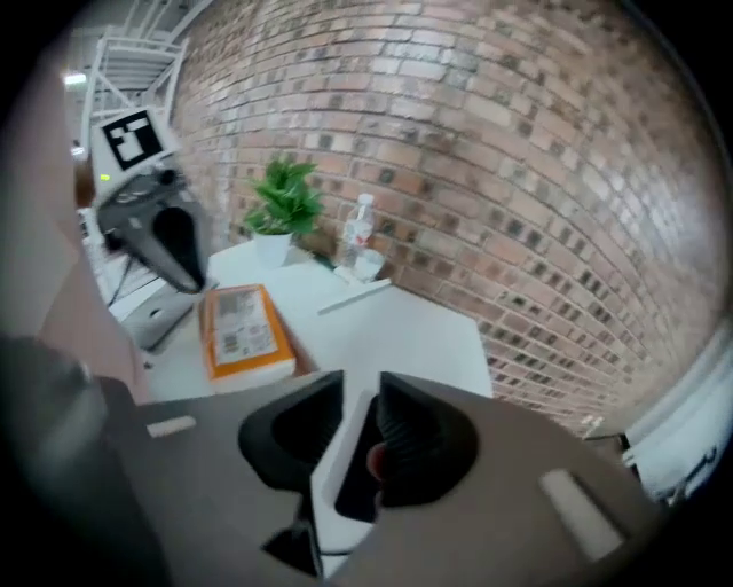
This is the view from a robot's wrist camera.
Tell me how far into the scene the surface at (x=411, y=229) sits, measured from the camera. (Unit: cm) 45.0
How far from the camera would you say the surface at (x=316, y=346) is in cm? 28.6
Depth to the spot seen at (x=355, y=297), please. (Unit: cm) 42.5
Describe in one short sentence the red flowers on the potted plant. The potted plant has no red flowers, only green leaves.
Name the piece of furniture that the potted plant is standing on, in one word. Table
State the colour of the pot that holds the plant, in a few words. The pot is white.
